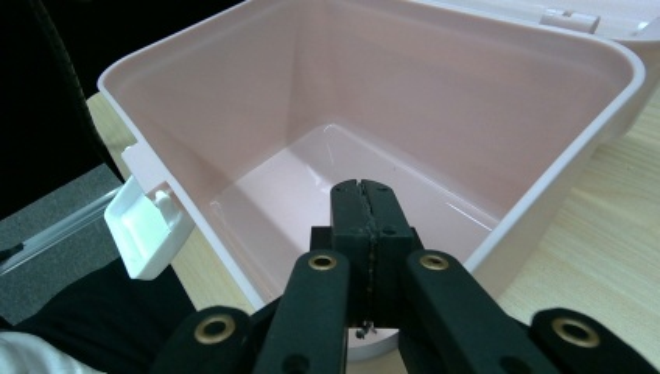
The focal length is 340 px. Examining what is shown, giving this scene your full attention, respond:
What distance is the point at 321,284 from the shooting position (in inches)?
2.51

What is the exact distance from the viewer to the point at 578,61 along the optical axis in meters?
0.136

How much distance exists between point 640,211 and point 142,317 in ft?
1.330

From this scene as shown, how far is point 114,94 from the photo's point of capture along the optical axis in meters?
0.192

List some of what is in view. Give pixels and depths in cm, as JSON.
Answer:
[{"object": "pink box", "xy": [547, 178], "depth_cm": 7.8}]

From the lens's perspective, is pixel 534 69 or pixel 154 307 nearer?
pixel 534 69

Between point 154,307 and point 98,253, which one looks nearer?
point 154,307

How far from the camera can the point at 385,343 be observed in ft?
0.238

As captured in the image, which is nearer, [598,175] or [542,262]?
[542,262]

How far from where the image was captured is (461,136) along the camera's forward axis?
0.211 m

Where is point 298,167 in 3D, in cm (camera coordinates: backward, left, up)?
(-29.8, 2.7, 1.7)

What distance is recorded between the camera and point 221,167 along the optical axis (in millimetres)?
277

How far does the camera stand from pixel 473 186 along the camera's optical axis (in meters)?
0.225

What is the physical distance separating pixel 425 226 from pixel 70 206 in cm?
136.2

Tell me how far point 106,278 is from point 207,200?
164 millimetres

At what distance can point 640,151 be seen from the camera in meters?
0.250

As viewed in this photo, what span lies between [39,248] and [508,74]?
55.16 inches

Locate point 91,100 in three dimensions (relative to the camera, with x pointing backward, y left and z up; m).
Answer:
(-0.441, 0.313, 0.113)
